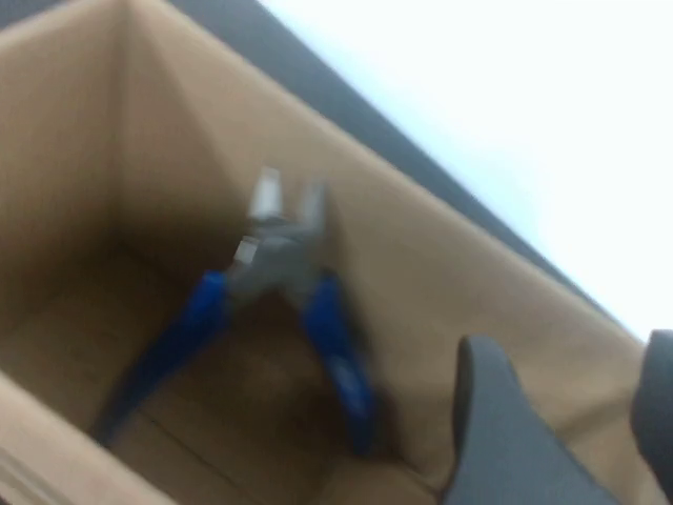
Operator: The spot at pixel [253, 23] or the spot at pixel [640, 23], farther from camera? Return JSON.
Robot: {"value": "spot at pixel [253, 23]"}
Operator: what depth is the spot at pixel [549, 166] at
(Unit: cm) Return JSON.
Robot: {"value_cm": 37.1}
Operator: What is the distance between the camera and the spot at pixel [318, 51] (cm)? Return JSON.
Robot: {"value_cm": 43.2}
